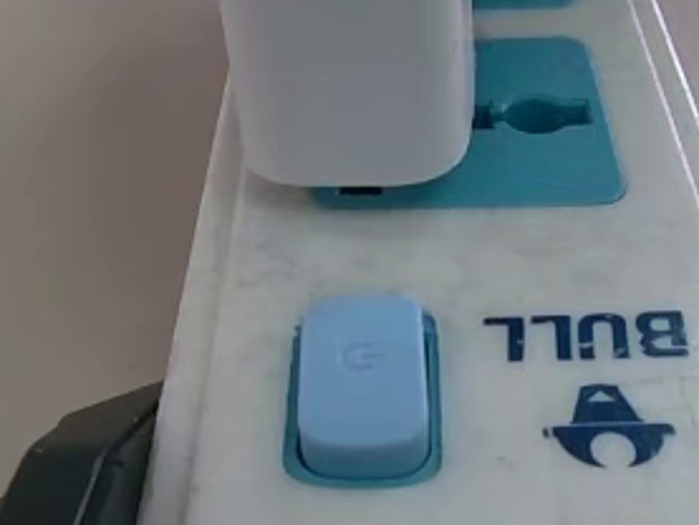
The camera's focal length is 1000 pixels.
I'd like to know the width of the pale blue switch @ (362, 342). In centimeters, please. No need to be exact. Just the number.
1
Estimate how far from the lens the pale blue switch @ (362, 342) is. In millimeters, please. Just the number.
88
